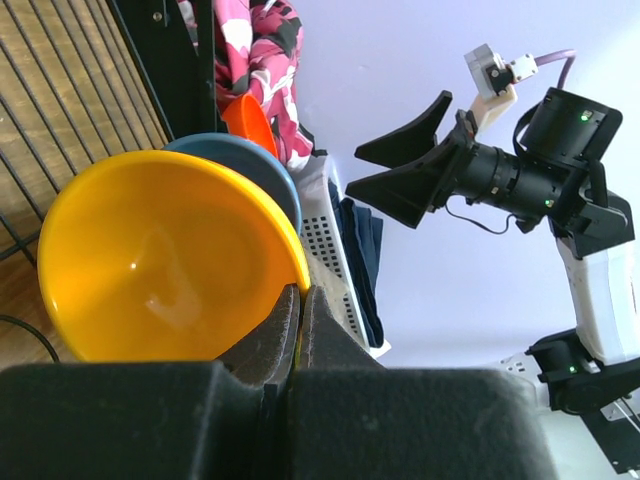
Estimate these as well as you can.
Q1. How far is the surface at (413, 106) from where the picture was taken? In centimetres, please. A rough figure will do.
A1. 71 centimetres

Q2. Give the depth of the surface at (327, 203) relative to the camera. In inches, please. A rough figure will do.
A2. 22 inches

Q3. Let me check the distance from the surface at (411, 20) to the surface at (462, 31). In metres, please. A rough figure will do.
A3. 0.09 metres

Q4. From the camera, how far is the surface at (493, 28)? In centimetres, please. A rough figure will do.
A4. 64 centimetres

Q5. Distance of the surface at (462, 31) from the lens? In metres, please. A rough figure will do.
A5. 0.64 metres

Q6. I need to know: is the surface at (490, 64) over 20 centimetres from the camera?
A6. yes

